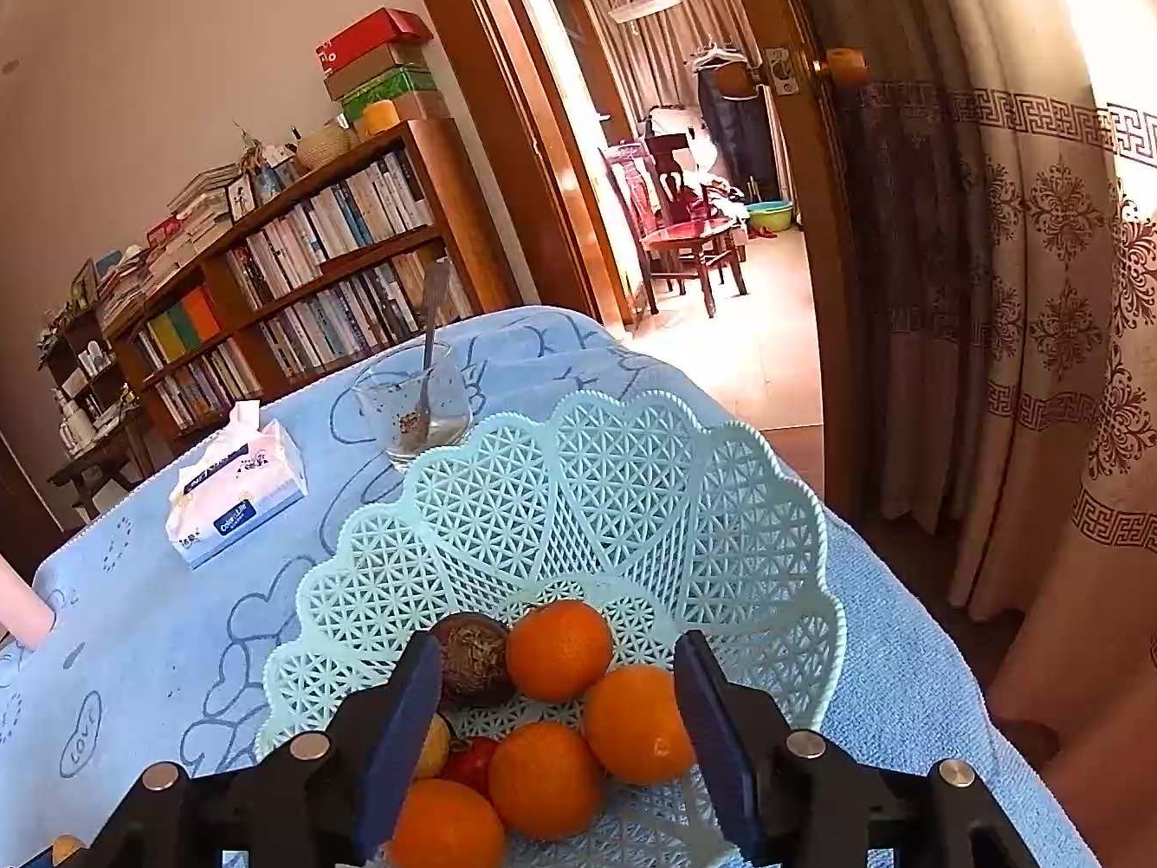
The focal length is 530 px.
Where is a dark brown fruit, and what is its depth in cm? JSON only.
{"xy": [474, 639], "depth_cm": 19.1}
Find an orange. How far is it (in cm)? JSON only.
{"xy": [560, 644], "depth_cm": 17.2}
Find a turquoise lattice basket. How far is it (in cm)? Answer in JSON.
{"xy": [656, 518], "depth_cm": 21.5}
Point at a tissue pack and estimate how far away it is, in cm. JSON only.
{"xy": [248, 476], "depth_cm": 37.2}
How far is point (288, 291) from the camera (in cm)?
131.3
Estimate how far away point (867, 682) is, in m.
0.139
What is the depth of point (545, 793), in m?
0.138
